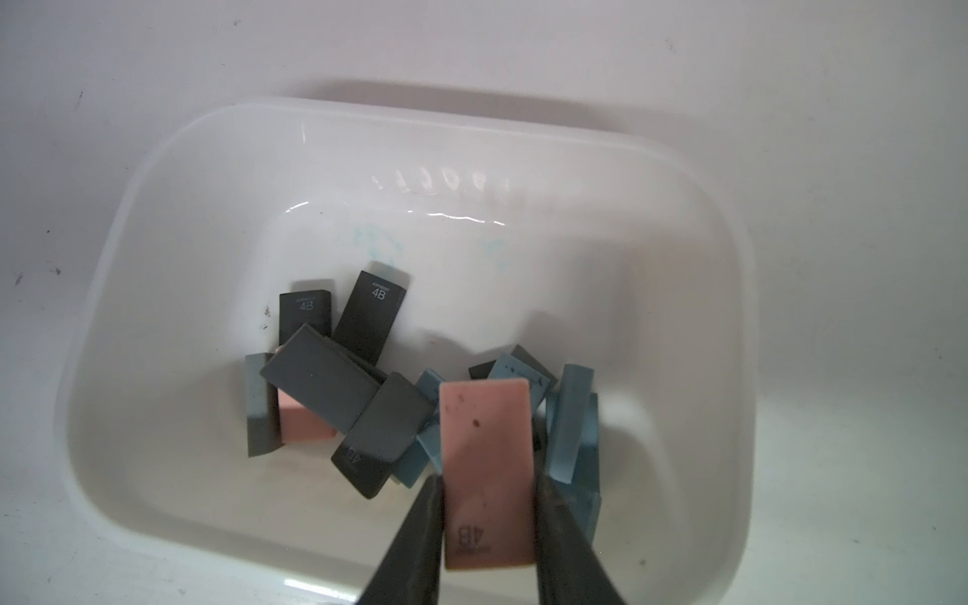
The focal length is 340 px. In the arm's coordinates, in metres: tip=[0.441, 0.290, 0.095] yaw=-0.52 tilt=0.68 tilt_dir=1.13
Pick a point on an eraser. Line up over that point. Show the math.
Eraser: at (484, 429)
Going straight down, the gripper lands at: (487, 492)
Offset right in the picture ≈ -0.001 m
Offset up in the picture ≈ 0.016 m
Picture right, in the arm's axes = (cos(yaw), sin(yaw)) = (cos(-0.52), sin(-0.52)) = (0.868, -0.497)
Picture up, in the arm's axes = (-sin(yaw), cos(yaw)) = (0.497, 0.868)
Move = offset right * picture right + offset up * picture up = -0.001 * (0.868, -0.497) + 0.016 * (0.497, 0.868) = (0.007, 0.014) m
Target = tip + move = (0.441, 0.290) + (0.007, 0.014) = (0.448, 0.304) m
Length of the move = sqrt(0.007^2 + 0.014^2) = 0.016 m
Lined up before the move (within 0.02 m)? 0.016 < 0.02, so yes
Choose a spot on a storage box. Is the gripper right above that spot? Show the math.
Storage box: at (172, 220)
Going straight down, the gripper lands at: (487, 492)
Offset right in the picture ≈ -0.144 m
Offset up in the picture ≈ 0.092 m
Picture right, in the arm's axes = (cos(yaw), sin(yaw)) = (cos(-0.52), sin(-0.52)) = (0.868, -0.497)
Picture up, in the arm's axes = (-sin(yaw), cos(yaw)) = (0.497, 0.868)
Move = offset right * picture right + offset up * picture up = -0.144 * (0.868, -0.497) + 0.092 * (0.497, 0.868) = (-0.079, 0.151) m
Target = tip + move = (0.441, 0.290) + (-0.079, 0.151) = (0.362, 0.441) m
Length of the move = sqrt((-0.079)^2 + 0.151^2) = 0.170 m
Lined up (within 0.02 m)? 0.170 >= 0.02, so no
